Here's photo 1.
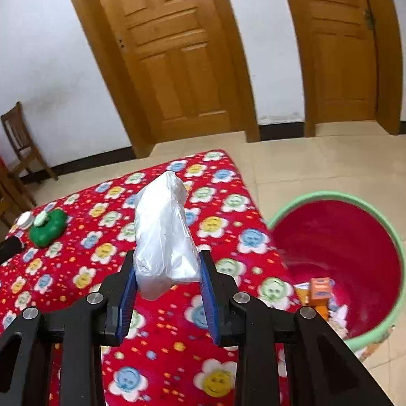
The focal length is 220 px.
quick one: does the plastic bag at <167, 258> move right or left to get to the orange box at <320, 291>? right
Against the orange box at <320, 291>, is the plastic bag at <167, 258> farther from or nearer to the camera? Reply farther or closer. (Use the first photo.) closer
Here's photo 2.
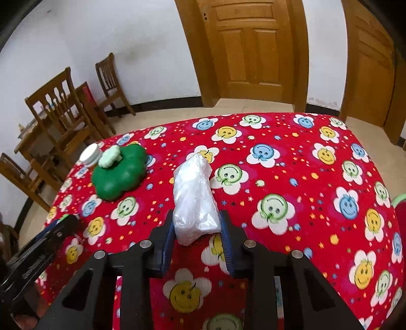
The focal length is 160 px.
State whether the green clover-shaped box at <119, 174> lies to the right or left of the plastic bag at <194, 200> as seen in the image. left
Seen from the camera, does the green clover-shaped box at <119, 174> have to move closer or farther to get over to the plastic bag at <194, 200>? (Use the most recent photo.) closer
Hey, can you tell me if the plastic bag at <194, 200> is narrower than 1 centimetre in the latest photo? nope
